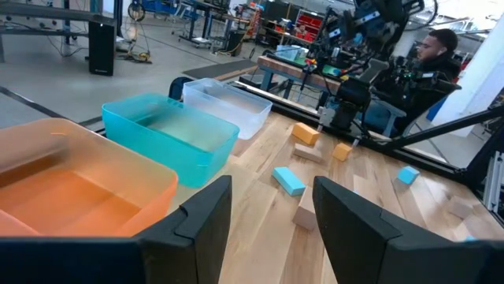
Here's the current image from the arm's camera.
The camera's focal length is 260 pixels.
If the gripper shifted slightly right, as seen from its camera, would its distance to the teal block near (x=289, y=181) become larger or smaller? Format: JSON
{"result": "smaller"}
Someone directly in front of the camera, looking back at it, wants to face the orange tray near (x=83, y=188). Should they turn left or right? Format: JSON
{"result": "right"}
